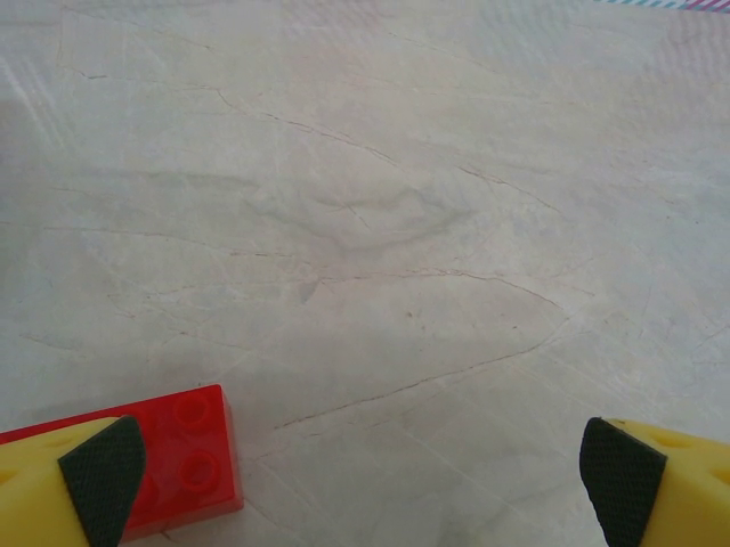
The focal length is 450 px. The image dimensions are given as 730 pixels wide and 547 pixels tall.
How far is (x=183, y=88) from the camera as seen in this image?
238 mm

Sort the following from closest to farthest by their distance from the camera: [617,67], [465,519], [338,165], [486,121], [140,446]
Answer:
[140,446], [465,519], [338,165], [486,121], [617,67]

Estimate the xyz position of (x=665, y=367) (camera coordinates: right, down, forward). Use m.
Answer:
(0.115, 0.035, 0.165)

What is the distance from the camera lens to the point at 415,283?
0.583 ft

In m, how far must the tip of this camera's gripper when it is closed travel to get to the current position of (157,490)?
0.058

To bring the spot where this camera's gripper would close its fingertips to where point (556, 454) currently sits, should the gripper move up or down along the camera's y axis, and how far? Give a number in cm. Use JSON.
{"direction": "down", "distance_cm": 2.3}

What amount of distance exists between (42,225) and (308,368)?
0.125 m

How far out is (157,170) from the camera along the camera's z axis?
0.662 ft

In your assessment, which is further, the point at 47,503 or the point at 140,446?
the point at 140,446

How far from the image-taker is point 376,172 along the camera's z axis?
21.3 cm

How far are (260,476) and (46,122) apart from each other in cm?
19.9

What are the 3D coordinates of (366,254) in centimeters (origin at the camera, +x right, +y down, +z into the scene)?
(0.3, -0.8, 18.4)

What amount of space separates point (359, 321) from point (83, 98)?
0.188 meters

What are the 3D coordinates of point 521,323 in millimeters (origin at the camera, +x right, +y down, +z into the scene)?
(63, 18, 172)

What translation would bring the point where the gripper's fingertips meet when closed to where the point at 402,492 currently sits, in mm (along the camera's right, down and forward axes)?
(12, 30, 41)

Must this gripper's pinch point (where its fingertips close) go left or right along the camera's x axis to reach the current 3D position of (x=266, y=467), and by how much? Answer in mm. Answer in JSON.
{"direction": "left", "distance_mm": 29}

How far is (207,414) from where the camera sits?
0.124 m

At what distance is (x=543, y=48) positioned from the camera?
0.968 ft

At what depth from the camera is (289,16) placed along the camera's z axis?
0.291 metres

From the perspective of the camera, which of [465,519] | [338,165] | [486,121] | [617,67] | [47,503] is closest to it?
[47,503]

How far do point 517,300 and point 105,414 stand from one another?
0.146m

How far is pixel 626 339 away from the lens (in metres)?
0.171

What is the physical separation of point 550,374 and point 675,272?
0.085m

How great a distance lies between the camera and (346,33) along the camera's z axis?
0.285m

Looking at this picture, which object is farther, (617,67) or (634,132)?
(617,67)

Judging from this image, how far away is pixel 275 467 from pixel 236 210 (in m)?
0.107

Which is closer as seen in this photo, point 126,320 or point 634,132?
point 126,320
